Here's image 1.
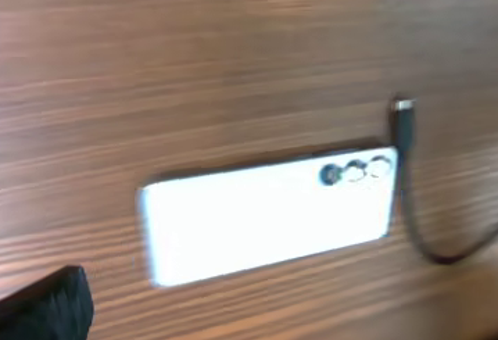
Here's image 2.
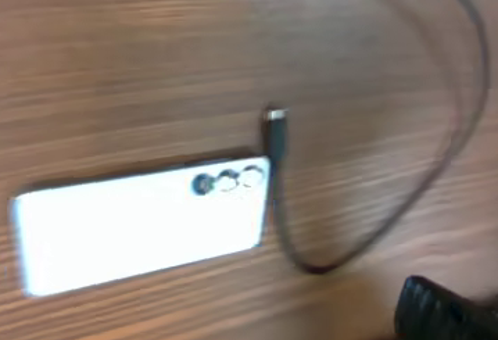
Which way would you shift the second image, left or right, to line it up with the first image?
right
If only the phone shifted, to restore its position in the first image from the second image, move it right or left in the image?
right
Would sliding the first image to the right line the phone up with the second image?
no
